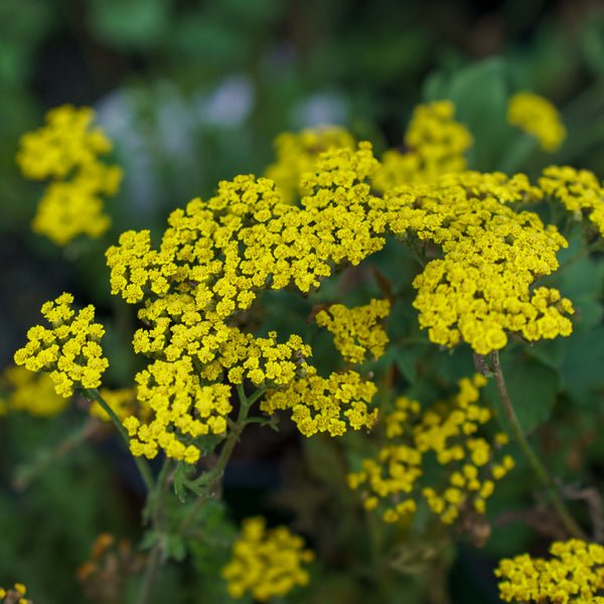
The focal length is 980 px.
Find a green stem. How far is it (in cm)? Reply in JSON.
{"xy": [531, 453], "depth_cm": 29.5}
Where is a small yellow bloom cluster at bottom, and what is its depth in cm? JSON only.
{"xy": [421, 452], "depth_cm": 30.6}
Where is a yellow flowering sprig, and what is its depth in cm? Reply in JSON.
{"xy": [480, 259], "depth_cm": 25.0}
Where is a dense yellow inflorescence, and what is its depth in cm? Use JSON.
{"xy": [228, 286], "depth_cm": 25.6}
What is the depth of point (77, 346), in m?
0.256
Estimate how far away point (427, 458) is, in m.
0.312
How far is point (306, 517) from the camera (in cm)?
36.9
